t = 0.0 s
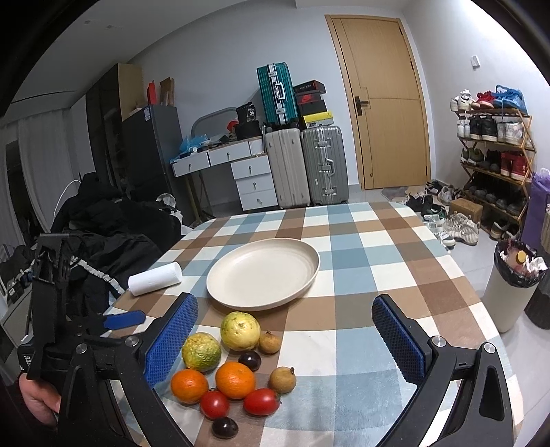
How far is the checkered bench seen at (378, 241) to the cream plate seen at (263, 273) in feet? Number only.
0.8
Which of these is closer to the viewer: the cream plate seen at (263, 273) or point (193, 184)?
cream plate seen at (263, 273)
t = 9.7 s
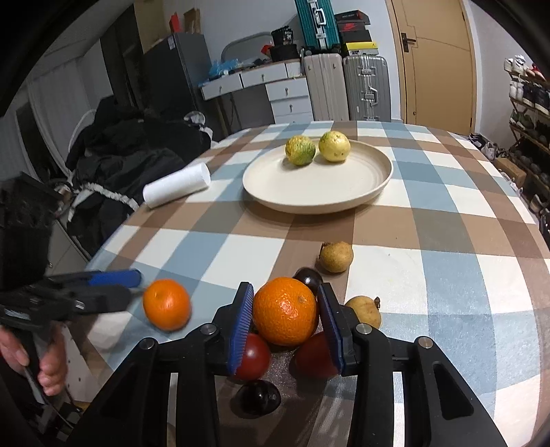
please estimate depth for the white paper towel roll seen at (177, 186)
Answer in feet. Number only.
1.1
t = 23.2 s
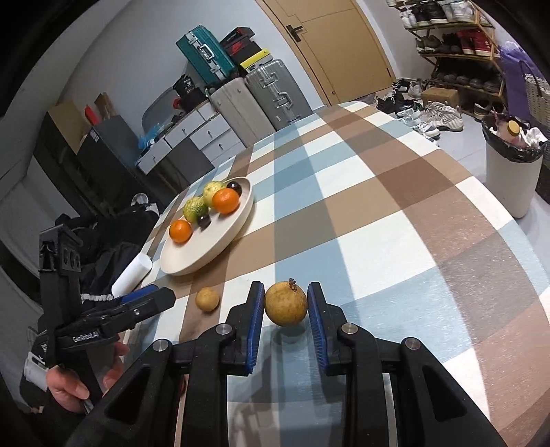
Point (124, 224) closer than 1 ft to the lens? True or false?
false
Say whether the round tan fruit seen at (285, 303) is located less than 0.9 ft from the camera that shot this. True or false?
true
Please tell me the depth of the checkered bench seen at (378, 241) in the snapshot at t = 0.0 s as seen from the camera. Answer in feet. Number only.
1.4
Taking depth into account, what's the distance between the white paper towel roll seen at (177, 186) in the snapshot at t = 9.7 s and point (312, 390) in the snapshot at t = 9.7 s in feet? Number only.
1.2
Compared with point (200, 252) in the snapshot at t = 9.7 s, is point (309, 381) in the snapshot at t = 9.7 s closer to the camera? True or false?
true
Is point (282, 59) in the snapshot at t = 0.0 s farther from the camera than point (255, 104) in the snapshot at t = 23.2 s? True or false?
true
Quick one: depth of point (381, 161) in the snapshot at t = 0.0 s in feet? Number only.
8.0
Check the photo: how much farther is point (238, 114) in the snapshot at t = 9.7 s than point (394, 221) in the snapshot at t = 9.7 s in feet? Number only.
6.5
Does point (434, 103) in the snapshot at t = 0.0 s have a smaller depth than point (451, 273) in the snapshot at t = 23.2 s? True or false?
false
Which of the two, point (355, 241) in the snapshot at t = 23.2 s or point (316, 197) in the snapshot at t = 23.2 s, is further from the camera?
point (316, 197) in the snapshot at t = 23.2 s
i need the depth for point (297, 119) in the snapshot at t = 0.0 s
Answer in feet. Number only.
6.9
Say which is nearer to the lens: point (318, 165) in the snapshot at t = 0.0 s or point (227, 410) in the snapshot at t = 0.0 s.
point (227, 410) in the snapshot at t = 0.0 s
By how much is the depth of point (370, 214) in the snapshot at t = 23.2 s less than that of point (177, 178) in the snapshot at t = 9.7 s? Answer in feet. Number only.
0.4
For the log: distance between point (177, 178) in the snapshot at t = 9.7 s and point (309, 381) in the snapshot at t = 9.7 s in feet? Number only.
1.2
